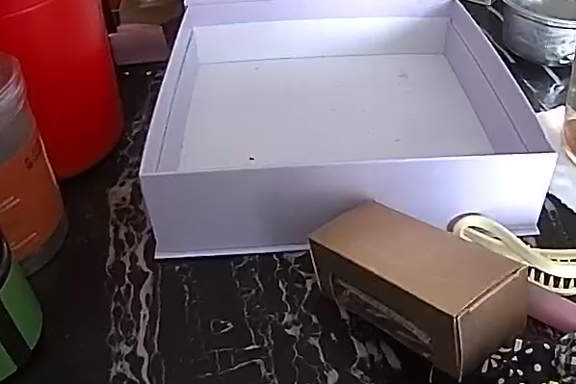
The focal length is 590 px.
Operator: Checking: how far is the brown carton @ <449, 300> from my camera right now? Answer in centimeters. Just the number.
Robot: 22.6
Operator: What gripper opening do I need for the brown carton @ <449, 300>? Answer in centimeters. Just the number.
Robot: 5.2
Operator: please estimate depth for the lilac box @ <331, 78>
Answer in centimeters. Just the number.
Robot: 46.0
